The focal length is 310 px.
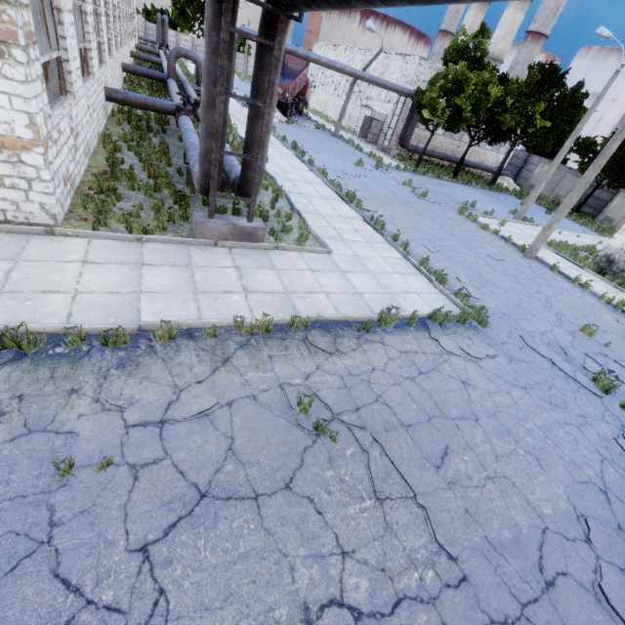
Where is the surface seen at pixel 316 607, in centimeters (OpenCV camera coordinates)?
(4, 292, 308)

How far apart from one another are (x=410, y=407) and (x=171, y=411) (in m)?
3.86

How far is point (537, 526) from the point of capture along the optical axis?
14.3 ft

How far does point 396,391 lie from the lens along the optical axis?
5715 mm

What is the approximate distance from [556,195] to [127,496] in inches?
1772

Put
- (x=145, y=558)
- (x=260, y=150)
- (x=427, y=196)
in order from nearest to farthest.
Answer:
(x=145, y=558) → (x=260, y=150) → (x=427, y=196)

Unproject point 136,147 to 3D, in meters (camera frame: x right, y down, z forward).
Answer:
(-6.99, -6.52, 12.39)

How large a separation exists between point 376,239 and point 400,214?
4.57m

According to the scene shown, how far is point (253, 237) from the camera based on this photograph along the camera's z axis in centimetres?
834

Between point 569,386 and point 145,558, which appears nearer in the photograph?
point 145,558

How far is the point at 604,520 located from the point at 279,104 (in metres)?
36.4

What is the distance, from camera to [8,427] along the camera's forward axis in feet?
11.8

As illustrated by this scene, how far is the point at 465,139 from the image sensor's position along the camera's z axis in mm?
36312

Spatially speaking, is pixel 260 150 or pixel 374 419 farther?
pixel 260 150

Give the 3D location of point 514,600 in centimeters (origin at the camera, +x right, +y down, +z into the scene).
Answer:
(232, 331, 359)

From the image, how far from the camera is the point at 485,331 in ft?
27.3

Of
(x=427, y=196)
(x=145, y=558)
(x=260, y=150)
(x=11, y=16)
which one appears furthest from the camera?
(x=427, y=196)

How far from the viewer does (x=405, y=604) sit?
3.30m

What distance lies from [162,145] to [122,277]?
402 inches

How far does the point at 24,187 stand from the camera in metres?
6.31

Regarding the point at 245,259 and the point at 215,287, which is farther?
the point at 245,259

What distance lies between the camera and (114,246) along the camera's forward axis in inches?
271

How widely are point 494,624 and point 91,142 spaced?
49.5 feet
